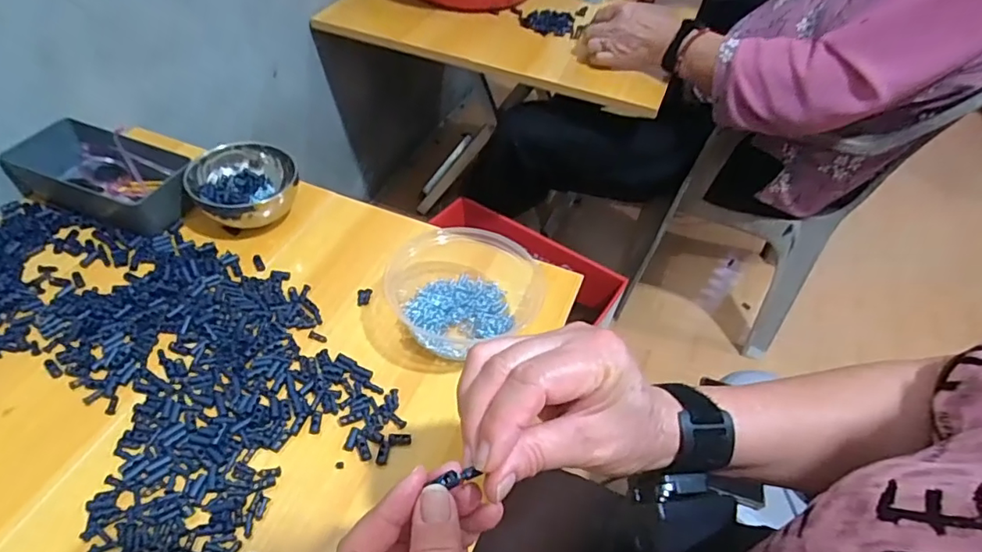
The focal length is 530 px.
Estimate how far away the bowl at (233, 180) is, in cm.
57.7
